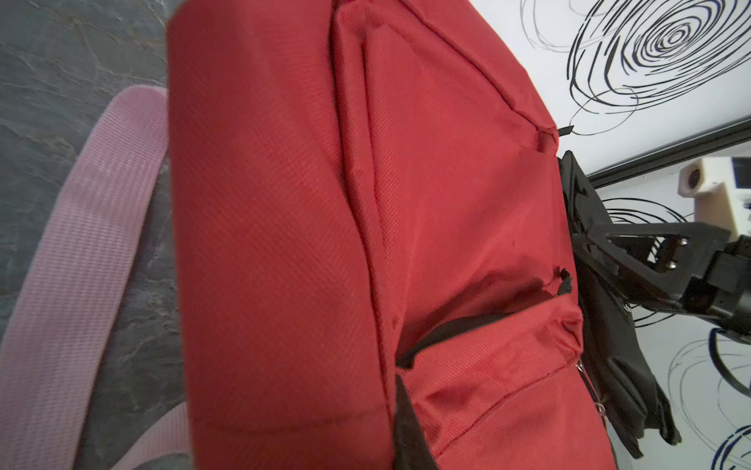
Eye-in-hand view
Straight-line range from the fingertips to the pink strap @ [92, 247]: 4.8 inches.
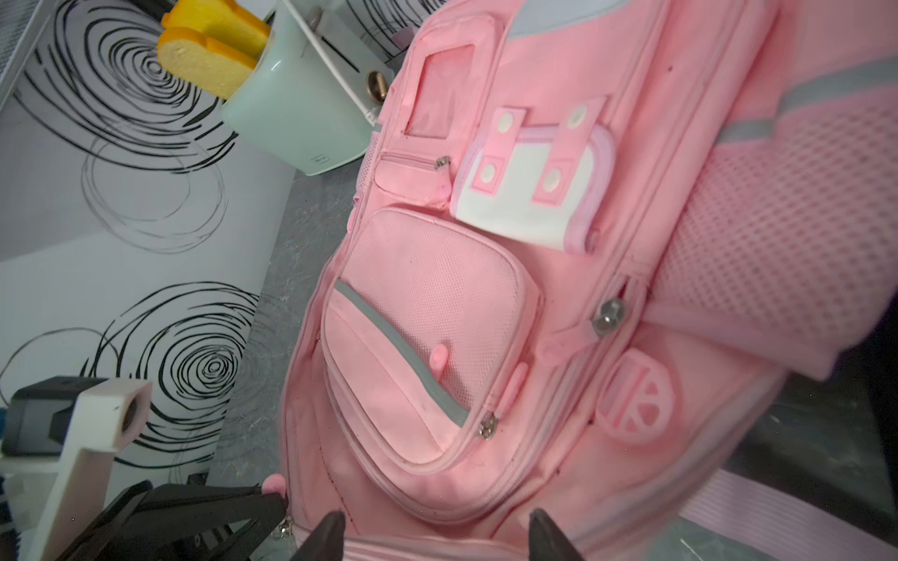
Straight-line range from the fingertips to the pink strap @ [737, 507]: 6.5 inches.
